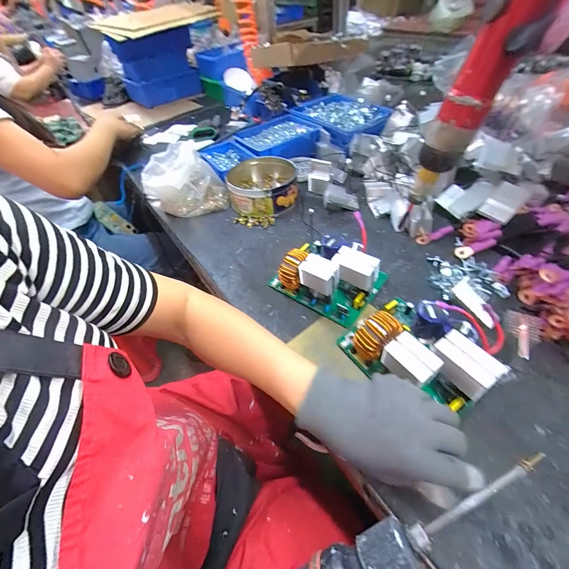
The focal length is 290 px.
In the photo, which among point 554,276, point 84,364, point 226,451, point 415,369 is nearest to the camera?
point 84,364

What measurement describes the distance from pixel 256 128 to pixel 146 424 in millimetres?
771

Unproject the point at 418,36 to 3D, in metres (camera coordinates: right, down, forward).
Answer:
(0.649, -1.197, 1.386)

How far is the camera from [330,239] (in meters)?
0.461

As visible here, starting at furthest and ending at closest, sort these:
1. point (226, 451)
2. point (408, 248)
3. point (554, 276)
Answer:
point (408, 248)
point (226, 451)
point (554, 276)

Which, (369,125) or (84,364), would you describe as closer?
(84,364)

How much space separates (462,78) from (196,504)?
0.527m

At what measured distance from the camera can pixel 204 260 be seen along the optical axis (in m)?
0.518

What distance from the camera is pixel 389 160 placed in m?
0.581

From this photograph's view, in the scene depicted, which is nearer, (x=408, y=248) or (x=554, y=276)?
(x=554, y=276)

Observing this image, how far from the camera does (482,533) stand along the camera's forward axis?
0.246 meters

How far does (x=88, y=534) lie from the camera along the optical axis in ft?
0.578

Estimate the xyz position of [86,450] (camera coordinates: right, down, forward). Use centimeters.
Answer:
(-13.2, 11.0, 19.1)

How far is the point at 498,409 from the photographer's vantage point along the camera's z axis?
314 mm

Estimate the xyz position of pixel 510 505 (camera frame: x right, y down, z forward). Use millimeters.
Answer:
(203, 198, 258)

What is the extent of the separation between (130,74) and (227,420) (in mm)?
1406

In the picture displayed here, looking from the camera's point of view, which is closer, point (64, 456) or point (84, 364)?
point (64, 456)

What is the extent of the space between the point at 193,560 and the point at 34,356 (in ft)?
0.996

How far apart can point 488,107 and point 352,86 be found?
770 mm

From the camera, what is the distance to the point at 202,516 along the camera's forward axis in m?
0.353

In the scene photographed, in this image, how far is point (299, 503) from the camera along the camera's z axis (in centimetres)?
47.0

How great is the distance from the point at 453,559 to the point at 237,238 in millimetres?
507

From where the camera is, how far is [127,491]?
0.203 m
